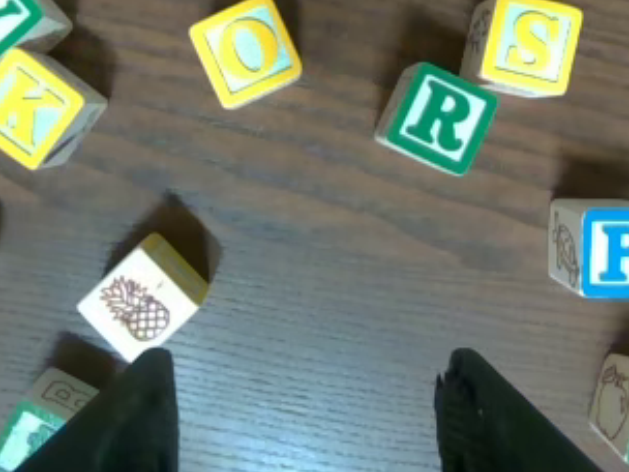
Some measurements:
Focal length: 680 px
**Which direction, right or left, gets the pineapple block near (147,295) over to the green cube near (437,114)?
Options: right | left**
right

**Which vertical direction in the frame gets the green cube near (437,114) over to the pineapple block near (147,295)?
Options: down | up**
down

**Is the pineapple block near (147,295) narrow enough for fingers limited to a 2 cm opening?
Options: Yes | No**
No

**Given a maximum jaw aperture of 2 cm, is the green cube near (437,114) narrow enough to be grasped between the jaws?
Options: No | Yes**
No

